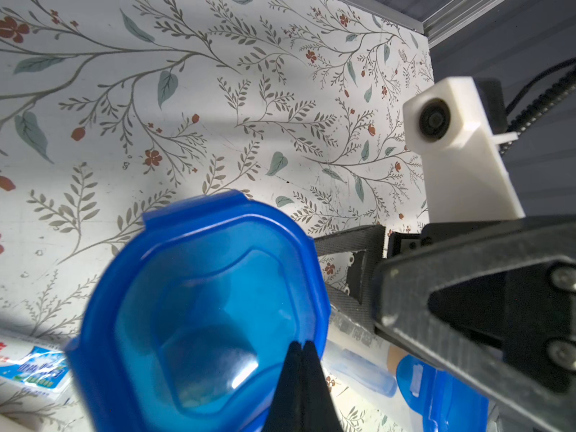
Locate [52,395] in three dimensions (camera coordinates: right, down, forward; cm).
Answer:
(-15.2, 10.9, 16.3)

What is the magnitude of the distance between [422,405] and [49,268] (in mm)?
261

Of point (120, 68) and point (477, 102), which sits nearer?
point (477, 102)

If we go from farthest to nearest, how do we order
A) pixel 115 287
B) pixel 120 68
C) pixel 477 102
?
pixel 120 68, pixel 477 102, pixel 115 287

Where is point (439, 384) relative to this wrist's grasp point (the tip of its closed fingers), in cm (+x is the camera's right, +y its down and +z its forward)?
(9.3, 5.1, 5.5)

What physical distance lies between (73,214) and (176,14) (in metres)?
0.18

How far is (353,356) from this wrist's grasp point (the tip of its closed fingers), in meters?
0.15

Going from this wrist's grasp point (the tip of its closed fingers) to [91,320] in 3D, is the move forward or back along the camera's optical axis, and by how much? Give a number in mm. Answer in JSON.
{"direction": "back", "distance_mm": 29}

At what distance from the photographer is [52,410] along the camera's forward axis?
0.17 m

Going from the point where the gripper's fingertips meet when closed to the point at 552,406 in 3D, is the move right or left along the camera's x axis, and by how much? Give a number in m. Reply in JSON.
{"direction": "right", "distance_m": 0.066}

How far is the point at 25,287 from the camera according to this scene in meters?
0.16

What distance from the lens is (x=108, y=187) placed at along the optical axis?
18.9 centimetres

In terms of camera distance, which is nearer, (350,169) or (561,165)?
(350,169)

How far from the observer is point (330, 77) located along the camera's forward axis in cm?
31.6

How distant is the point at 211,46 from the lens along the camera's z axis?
0.776 feet

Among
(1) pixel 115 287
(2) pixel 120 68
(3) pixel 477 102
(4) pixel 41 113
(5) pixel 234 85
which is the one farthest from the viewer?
(5) pixel 234 85

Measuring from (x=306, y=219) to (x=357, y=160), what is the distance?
118 mm

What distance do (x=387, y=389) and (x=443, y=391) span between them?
4.5 centimetres

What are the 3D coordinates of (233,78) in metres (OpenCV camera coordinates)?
(-0.054, -0.130, 0.246)

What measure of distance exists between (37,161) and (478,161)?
0.873ft

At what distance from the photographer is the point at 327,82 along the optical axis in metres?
0.31

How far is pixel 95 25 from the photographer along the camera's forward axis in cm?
19.0

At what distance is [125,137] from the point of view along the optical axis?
0.20 m

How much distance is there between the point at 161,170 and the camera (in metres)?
0.21

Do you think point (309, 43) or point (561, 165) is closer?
point (309, 43)

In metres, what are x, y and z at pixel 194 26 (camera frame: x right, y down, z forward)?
(-0.087, -0.166, 0.229)

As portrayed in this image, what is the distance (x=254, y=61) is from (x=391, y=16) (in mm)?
317
